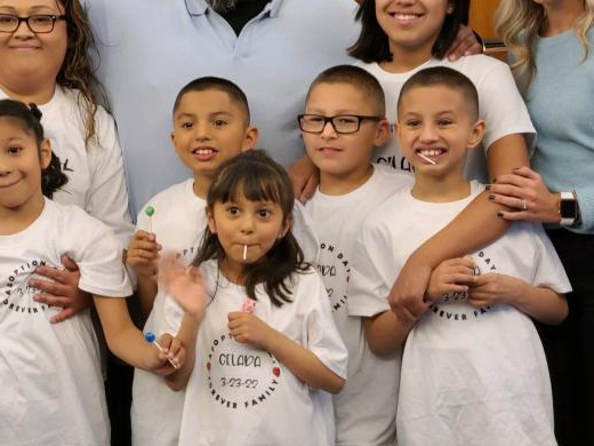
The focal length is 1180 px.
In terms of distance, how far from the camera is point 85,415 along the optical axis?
90.2 inches

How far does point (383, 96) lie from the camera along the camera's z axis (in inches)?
95.0

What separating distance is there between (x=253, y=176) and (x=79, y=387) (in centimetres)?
54

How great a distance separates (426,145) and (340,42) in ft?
1.79

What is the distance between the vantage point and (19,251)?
2.28 metres

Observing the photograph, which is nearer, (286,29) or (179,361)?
(179,361)

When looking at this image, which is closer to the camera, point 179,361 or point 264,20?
point 179,361

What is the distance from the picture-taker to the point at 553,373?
2.53 m

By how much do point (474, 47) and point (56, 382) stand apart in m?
1.11

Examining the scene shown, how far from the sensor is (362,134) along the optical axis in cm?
239

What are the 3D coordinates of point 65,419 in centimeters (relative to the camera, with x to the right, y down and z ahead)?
(-45, 38, 227)

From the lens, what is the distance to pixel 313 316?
223cm

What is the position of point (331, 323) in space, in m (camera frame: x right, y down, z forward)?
(0.07, 0.19, 2.25)

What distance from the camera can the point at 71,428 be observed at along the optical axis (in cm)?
227

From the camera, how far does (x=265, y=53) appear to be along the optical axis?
2.69 m

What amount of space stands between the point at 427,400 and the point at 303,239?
0.39m

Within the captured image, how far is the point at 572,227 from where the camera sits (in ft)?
7.94

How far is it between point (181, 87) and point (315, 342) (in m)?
0.74

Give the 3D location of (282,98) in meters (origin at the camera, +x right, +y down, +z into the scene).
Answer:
(-0.03, -0.28, 2.68)

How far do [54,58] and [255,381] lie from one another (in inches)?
32.3
